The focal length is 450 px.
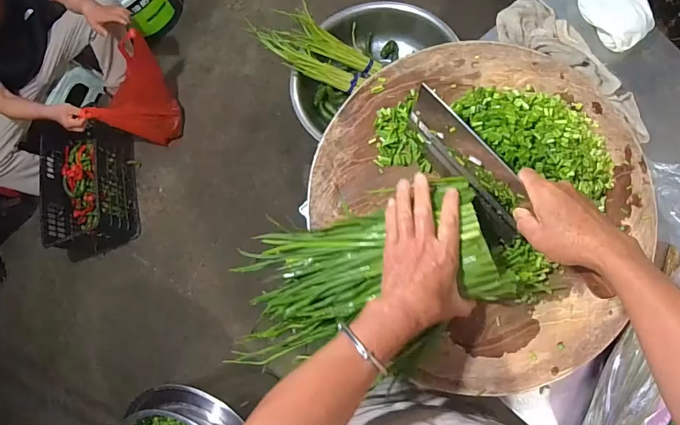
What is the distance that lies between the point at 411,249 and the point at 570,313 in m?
0.231

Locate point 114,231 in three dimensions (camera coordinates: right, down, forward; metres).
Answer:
(-0.818, 0.063, 1.441)

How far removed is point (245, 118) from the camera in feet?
5.126

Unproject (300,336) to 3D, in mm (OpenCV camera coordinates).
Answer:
(-53, 154, 544)

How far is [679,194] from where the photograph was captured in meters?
0.539

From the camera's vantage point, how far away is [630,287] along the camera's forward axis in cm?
31.8

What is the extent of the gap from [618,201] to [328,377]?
44.1cm

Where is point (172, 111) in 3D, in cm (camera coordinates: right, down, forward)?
(-63.4, -36.5, 153.0)

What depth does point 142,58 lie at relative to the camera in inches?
53.81

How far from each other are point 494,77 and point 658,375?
435 mm

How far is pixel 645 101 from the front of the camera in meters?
0.629

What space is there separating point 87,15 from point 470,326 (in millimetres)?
1400

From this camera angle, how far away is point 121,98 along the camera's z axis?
136.2 cm

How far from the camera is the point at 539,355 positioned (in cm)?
49.6

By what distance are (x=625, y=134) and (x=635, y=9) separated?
10.14 inches

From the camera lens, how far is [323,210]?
1.857 ft

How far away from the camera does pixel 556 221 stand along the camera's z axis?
0.384 meters
